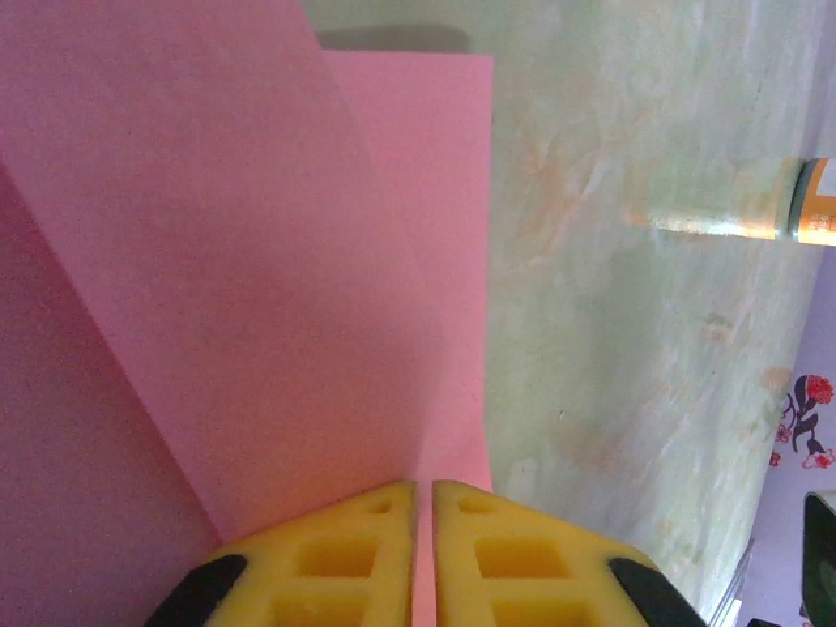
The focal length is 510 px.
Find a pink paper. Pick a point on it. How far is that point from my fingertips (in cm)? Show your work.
Where the fingertips would meet: pixel (423, 473), depth ≈ 9.5 cm
Pink paper: pixel (184, 153), depth ≈ 5.5 cm
Ahead = object depth − fingertip depth = 5.5 − 9.5 = -4.0 cm
Right of the fingertips ≈ -2.6 cm
Down from the fingertips ≈ -4.7 cm
Straight-line distance = √(ahead² + right² + down²) = √((-4.0)² + (-2.6)² + (-4.7)²) = 6.7 cm
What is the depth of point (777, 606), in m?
0.589
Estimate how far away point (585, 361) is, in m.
0.142
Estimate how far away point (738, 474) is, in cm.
39.5
